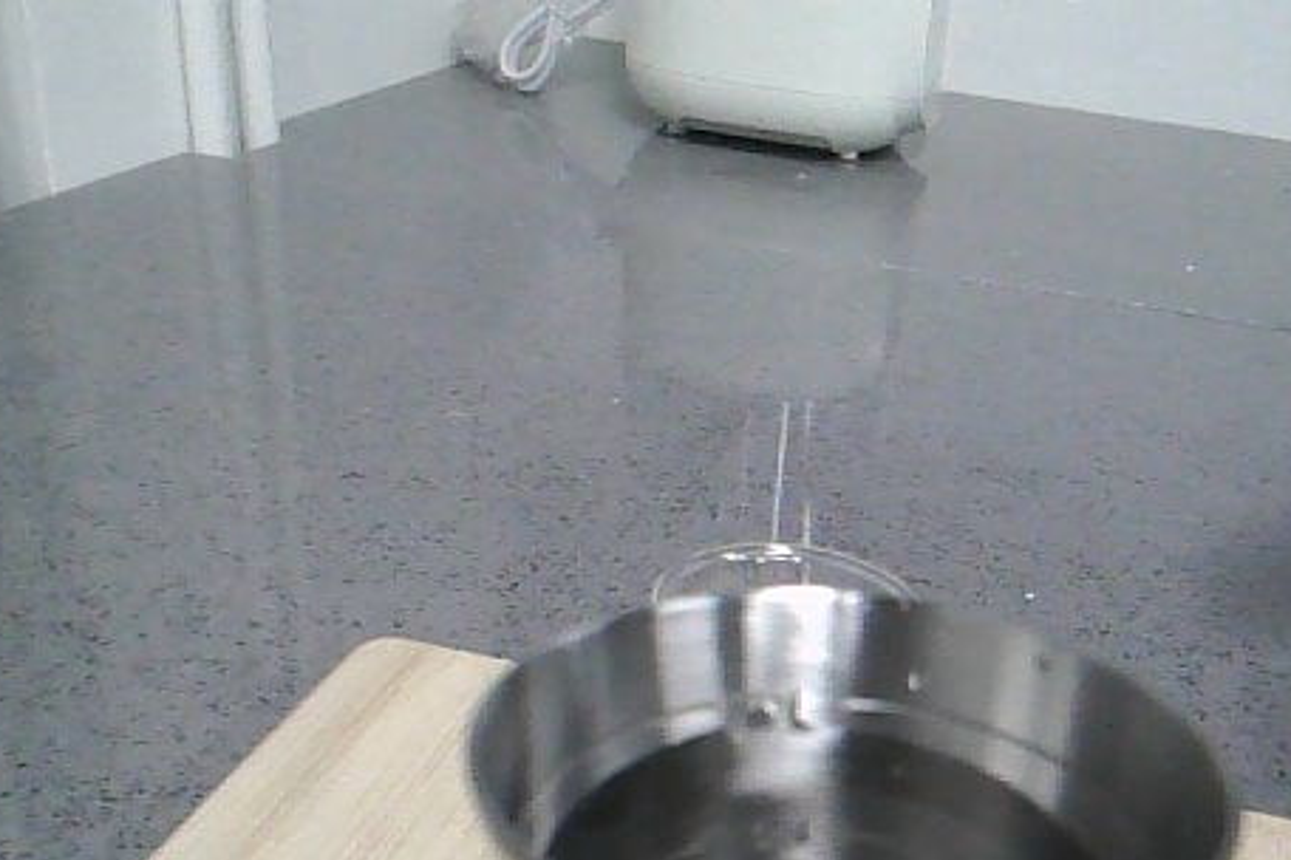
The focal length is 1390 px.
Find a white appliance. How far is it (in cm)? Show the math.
Pixel: (808, 72)
Edge pixels: (632, 79), (938, 79)
Size in the image = 938 - 632 = 306 px
Physical size ≈ 20.4 cm
Distance from the camera = focal length × physical size / size in the image = 1390 × 20.4 / 306 = 92.7 cm
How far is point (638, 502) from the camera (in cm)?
45.5
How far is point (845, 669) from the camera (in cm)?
11.5
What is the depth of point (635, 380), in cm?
55.0
